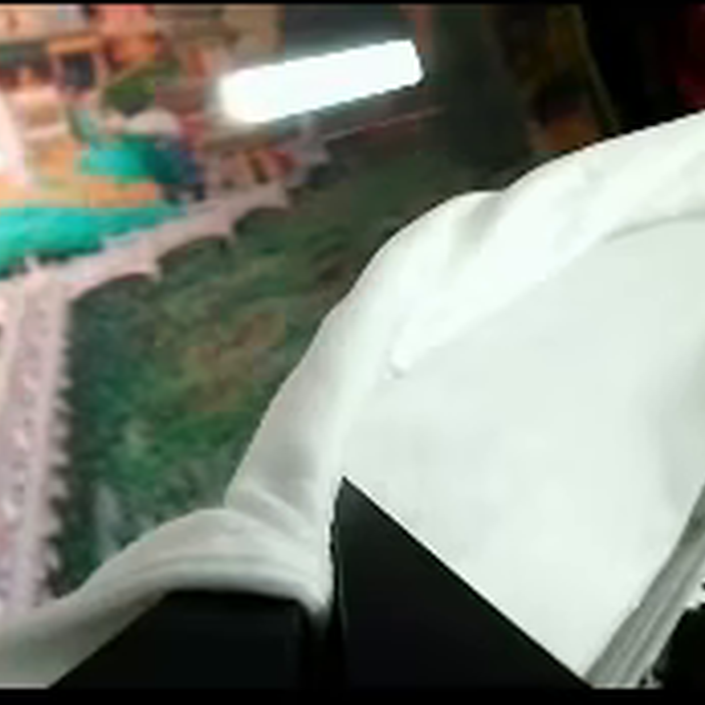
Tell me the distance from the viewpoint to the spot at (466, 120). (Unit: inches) 28.5 in.
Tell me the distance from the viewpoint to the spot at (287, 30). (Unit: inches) 23.2 in.
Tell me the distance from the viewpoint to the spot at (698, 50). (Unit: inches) 35.1 in.
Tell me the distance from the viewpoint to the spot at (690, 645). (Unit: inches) 30.7 in.
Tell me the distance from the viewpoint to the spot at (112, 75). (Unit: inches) 19.1 in.
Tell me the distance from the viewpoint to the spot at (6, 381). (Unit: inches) 16.5 in.
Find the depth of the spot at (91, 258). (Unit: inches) 18.1 in.
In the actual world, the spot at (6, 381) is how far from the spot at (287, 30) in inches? 11.4 in.
